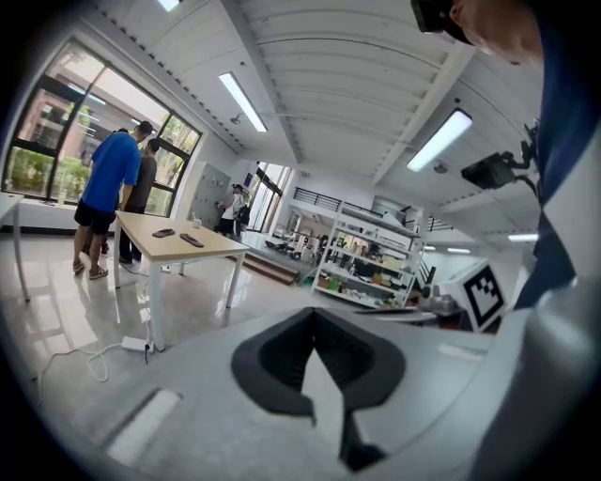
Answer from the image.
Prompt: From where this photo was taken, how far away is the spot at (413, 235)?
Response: approximately 100.1 inches

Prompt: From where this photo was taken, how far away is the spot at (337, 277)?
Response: approximately 111.4 inches

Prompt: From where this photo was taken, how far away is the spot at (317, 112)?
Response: approximately 65.7 inches

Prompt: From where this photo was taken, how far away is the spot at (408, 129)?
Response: approximately 49.9 inches

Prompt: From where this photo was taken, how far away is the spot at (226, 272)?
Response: approximately 85.4 inches

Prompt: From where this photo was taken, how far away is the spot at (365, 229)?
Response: approximately 116.5 inches

